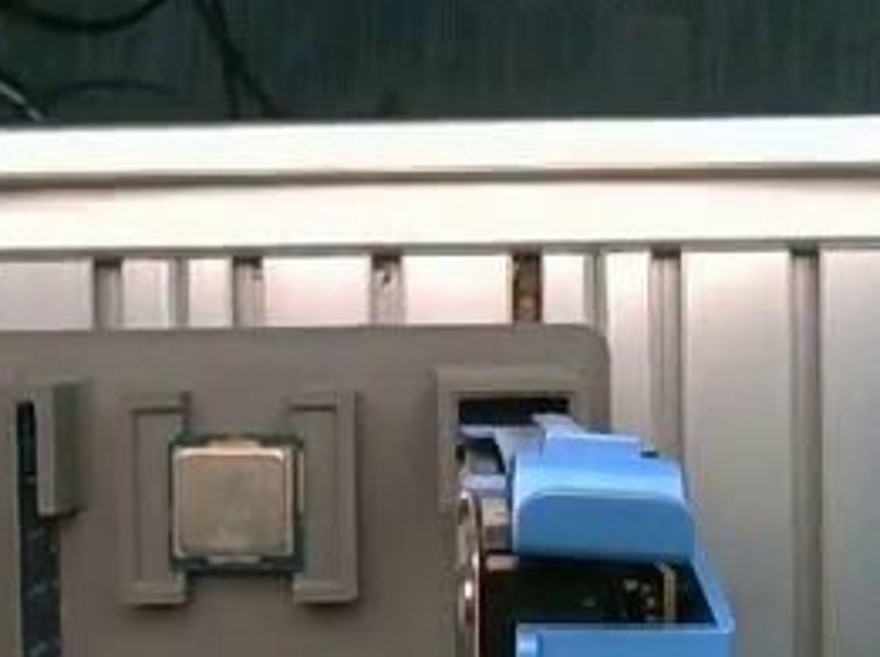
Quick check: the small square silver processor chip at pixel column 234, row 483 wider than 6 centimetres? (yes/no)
No

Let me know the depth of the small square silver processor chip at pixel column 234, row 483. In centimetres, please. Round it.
36 centimetres

